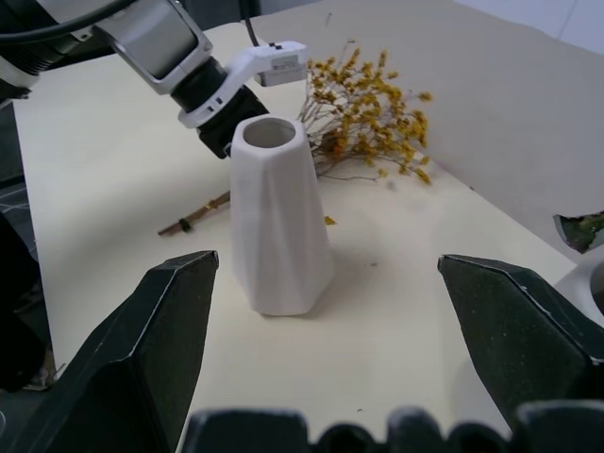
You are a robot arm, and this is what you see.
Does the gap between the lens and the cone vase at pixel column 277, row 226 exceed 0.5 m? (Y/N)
N
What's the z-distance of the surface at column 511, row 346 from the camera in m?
0.073
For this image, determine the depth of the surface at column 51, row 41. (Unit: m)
0.242
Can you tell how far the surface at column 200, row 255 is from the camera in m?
0.094
